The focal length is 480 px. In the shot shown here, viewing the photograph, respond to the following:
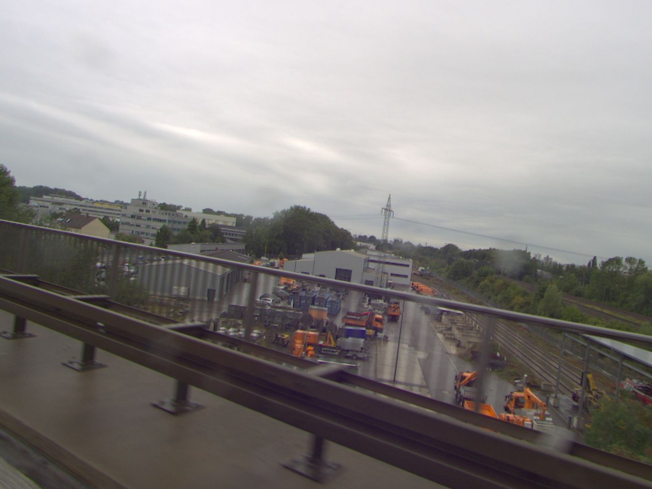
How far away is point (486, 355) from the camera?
225 ft

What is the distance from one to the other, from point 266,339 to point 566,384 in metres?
41.2

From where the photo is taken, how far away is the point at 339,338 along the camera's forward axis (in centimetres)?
6652

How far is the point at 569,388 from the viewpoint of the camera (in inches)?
2369

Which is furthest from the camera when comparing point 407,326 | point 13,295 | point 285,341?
point 285,341

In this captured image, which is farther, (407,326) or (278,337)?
(278,337)

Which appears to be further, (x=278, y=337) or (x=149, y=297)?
(x=278, y=337)

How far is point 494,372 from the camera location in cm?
6403

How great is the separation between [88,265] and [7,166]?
65599 mm

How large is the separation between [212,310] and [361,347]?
62958 mm

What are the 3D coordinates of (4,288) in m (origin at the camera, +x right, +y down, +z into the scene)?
(-3.04, 0.41, 4.92)

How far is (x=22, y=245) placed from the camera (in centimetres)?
754

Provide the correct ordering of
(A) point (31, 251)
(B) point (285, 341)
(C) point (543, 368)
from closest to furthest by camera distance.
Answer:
(A) point (31, 251)
(B) point (285, 341)
(C) point (543, 368)

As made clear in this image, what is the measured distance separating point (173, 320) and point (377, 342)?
3089cm

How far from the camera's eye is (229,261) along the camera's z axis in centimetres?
483

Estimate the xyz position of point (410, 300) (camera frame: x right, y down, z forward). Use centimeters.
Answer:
(65, 41, 360)

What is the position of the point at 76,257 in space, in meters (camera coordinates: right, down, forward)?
(-3.20, 0.17, 6.60)

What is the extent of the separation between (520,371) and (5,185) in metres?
68.8

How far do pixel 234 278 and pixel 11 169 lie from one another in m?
67.9

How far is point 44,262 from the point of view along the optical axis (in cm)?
706

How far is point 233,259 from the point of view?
4.73 metres

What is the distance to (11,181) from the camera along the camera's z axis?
60001mm

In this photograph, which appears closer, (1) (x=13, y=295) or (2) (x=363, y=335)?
(1) (x=13, y=295)
